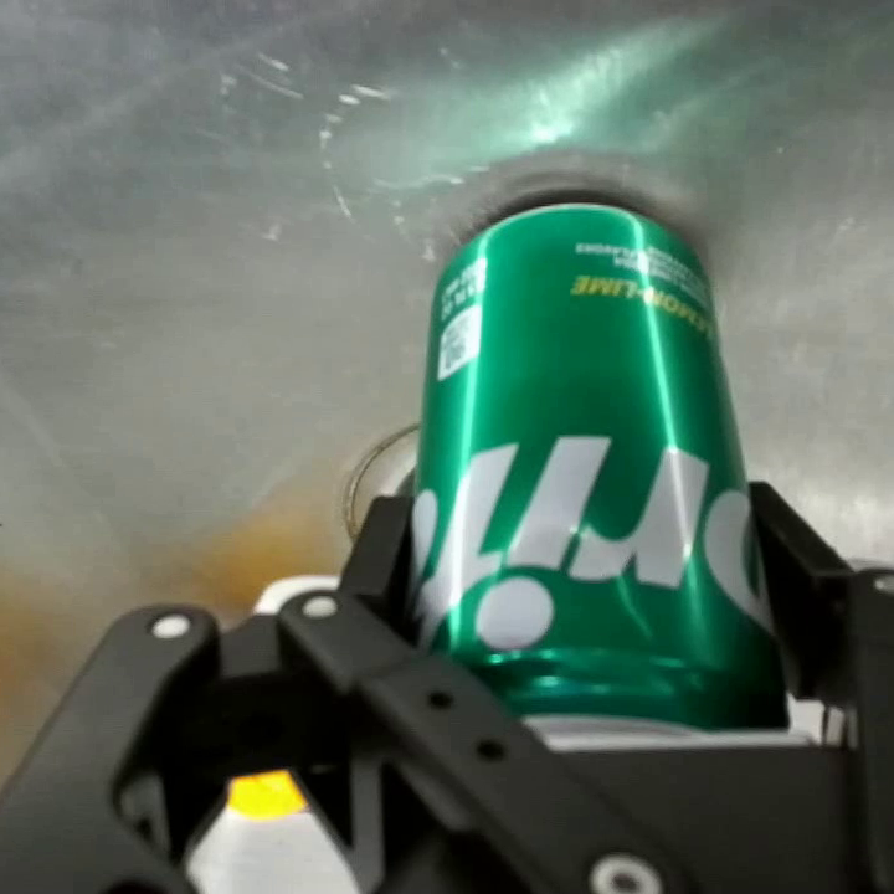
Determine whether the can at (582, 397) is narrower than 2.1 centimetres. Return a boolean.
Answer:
false
